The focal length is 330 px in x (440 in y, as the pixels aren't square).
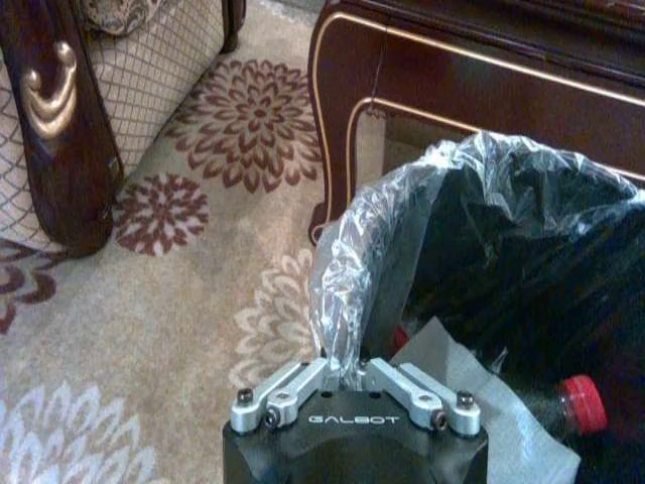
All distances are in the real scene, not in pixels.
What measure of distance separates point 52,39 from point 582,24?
0.79 m

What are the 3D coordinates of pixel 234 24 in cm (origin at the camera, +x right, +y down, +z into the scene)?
(-33.1, -58.5, 116.4)

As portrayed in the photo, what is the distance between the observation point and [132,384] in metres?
0.57

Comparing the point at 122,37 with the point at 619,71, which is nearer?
the point at 619,71

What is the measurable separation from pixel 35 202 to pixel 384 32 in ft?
2.03

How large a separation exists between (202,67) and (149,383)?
75.9 cm

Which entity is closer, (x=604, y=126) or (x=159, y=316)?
(x=604, y=126)

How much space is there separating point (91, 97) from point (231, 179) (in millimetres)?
336

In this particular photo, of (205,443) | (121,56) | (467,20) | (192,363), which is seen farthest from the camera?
(121,56)

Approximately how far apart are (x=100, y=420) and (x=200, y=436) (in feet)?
0.53

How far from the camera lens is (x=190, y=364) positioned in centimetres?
60.4

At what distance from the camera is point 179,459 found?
0.52m

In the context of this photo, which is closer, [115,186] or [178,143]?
[115,186]

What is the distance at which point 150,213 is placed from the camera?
0.78m

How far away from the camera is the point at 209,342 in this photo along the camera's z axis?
63.2 cm

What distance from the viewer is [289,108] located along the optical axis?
1.09 m

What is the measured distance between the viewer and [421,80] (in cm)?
54.3

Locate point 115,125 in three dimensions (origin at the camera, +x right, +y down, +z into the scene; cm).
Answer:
(-44.8, -18.7, 68.8)

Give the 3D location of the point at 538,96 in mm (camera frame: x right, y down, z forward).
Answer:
(341, -178, 525)

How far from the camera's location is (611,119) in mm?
526

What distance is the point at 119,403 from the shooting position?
550 millimetres

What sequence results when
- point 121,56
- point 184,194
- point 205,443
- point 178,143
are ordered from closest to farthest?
point 205,443, point 121,56, point 184,194, point 178,143

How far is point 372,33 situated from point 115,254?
0.62 meters
